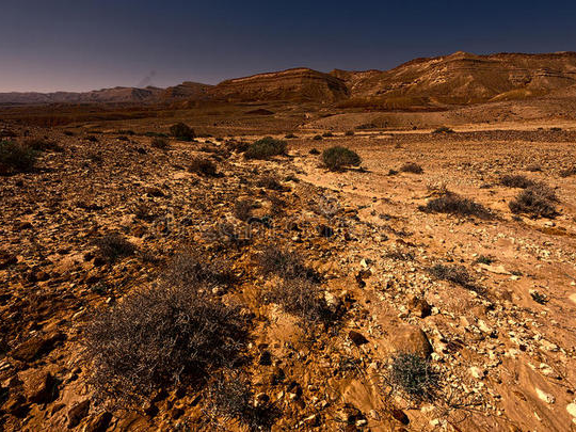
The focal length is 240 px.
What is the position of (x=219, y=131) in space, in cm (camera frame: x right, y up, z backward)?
(-1163, 1415, -4031)

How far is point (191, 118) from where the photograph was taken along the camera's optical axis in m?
63.0

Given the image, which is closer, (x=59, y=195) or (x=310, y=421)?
(x=310, y=421)

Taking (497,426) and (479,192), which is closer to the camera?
(497,426)

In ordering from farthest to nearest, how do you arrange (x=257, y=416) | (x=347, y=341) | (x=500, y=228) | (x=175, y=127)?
(x=175, y=127) → (x=500, y=228) → (x=347, y=341) → (x=257, y=416)

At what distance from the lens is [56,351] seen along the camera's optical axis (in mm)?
2979

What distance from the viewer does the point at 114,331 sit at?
2.96 metres

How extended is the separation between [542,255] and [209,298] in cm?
731

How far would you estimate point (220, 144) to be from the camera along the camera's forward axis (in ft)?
85.2

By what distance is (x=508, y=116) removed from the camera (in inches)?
1559

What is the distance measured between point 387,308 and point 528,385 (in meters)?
1.69

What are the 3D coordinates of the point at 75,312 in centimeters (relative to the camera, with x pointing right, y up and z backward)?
(-325, -146, -356)

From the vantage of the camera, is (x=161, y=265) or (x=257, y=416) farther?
(x=161, y=265)

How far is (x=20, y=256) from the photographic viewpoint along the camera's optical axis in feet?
14.9

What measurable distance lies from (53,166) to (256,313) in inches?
467

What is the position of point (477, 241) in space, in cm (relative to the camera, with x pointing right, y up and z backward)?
(490, -66, -657)

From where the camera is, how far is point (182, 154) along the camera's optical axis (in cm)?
1696

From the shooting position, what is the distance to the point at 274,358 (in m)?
3.24

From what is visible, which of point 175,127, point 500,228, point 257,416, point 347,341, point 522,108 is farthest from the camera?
point 522,108

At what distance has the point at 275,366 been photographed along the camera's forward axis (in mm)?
3149

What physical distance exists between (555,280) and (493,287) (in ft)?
4.59

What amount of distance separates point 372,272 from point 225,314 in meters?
2.97

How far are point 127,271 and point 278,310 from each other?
3.02 metres
